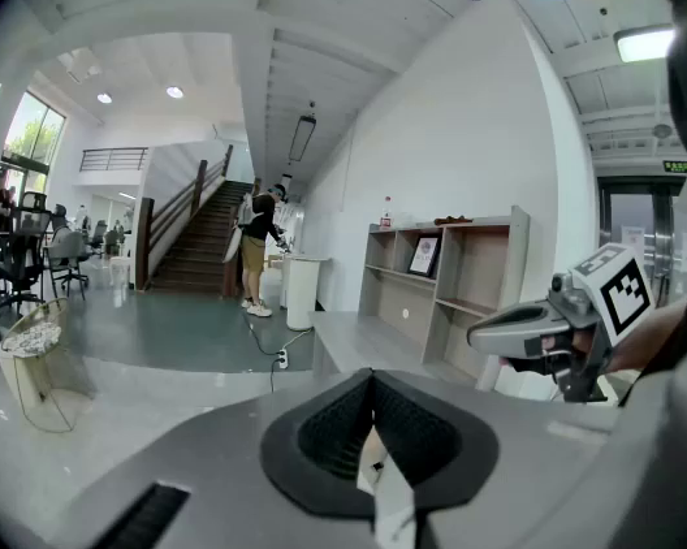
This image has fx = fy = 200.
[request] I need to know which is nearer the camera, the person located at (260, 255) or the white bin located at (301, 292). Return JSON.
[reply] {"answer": "white bin"}
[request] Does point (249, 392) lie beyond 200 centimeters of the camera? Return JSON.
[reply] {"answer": false}
